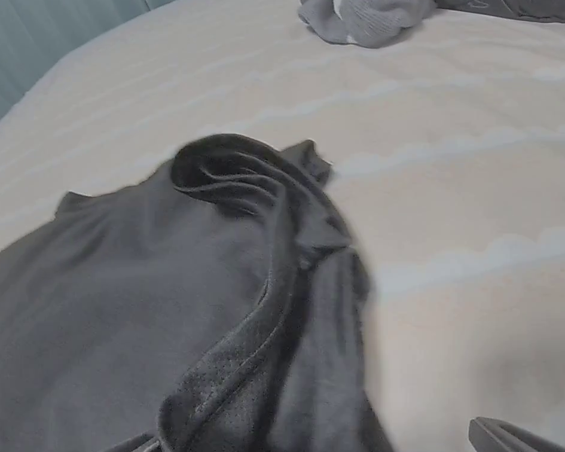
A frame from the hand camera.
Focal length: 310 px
nearer the camera? pixel (x=457, y=232) or pixel (x=382, y=358)
Reply in plain English. Pixel (x=382, y=358) is the nearer one.
nearer the camera? pixel (x=61, y=118) or pixel (x=235, y=197)
Reply in plain English. Pixel (x=235, y=197) is the nearer one.
nearer the camera? pixel (x=89, y=385) or pixel (x=113, y=272)
Reply in plain English. Pixel (x=89, y=385) is the nearer one.
Let me know the depth of pixel (x=154, y=220). Report lengths in cm. Reply in plain English. About 16.2 centimeters.
What is the Euclidean distance between pixel (x=113, y=272) and pixel (x=235, y=197) in cm? Reply in plain English. Straight line: 7.0 centimeters.
